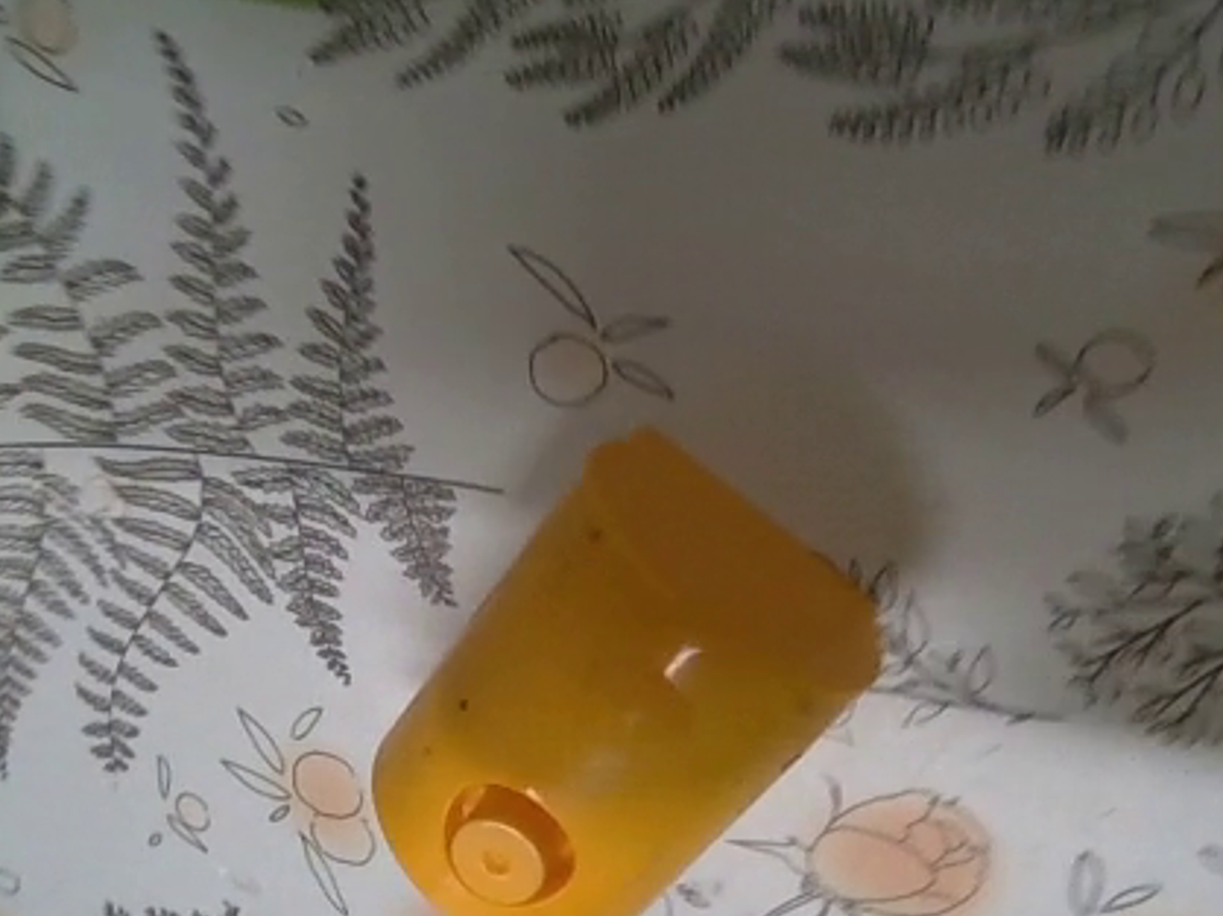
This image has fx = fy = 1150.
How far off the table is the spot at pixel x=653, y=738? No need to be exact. 3 centimetres
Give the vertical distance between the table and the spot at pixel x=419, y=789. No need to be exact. 3 centimetres
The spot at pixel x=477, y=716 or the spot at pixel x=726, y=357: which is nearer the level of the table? The spot at pixel x=726, y=357
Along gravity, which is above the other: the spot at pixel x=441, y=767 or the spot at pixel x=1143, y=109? The spot at pixel x=441, y=767
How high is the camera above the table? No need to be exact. 12 centimetres
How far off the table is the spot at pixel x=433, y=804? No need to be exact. 3 centimetres
